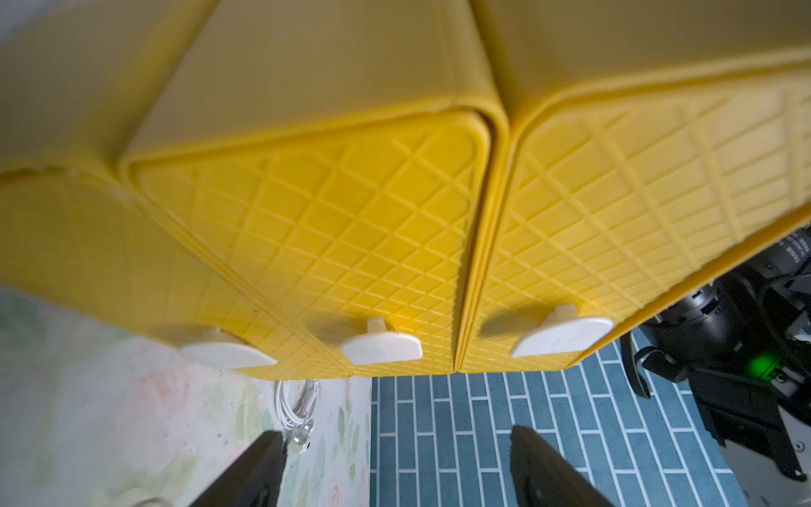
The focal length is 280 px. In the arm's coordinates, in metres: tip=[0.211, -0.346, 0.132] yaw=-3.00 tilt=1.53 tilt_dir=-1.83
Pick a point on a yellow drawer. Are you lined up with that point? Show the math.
Yellow drawer: at (319, 138)
Spot straight below the gripper: (67, 441)
Offset right in the image: about -0.082 m (measured parallel to the ground, though from here the point appears right of the landing spot)
Offset up in the image: about 0.026 m
Image right, in the arm's axes = (cos(yaw), sin(yaw)) = (cos(-3.00), sin(-3.00)) = (-0.990, -0.141)
Image up, in the arm's axes = (-sin(yaw), cos(yaw)) = (0.141, -0.990)
Move = offset right * image right + offset up * image up = -0.082 * (-0.990, -0.141) + 0.026 * (0.141, -0.990) = (0.085, -0.014) m
Target = tip + move = (0.211, -0.346) + (0.085, -0.014) = (0.296, -0.360) m
Distance to move = sqrt(0.085^2 + (-0.014)^2) = 0.086 m
Lined up (within 0.02 m)? 0.086 >= 0.02, so no
